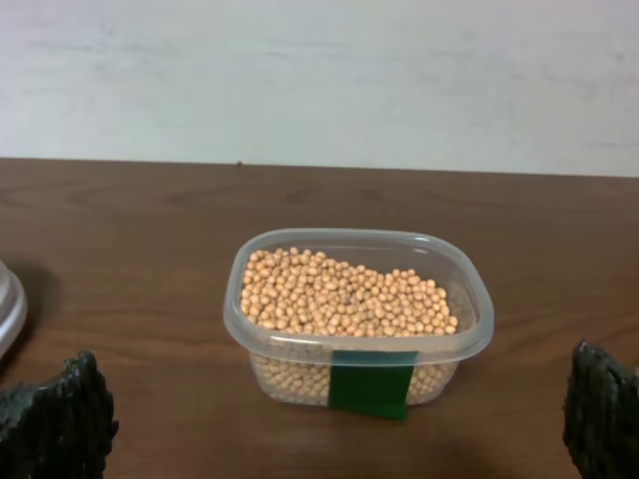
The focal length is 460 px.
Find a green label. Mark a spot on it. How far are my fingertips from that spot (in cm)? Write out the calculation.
Where the fingertips would meet: at (326, 405), depth ≈ 9.5 cm
Green label: at (367, 389), depth ≈ 26.9 cm
Forward = object depth - fingertip depth = 26.9 - 9.5 = 17.4 cm
Right of the fingertips ≈ 2.4 cm
Down from the fingertips ≈ 5.4 cm
Straight-line distance = √(forward² + right² + down²) = √(17.4² + 2.4² + 5.4²) = 18.4 cm
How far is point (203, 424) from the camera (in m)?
0.275
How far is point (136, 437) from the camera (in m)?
0.265
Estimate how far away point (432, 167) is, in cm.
62.9
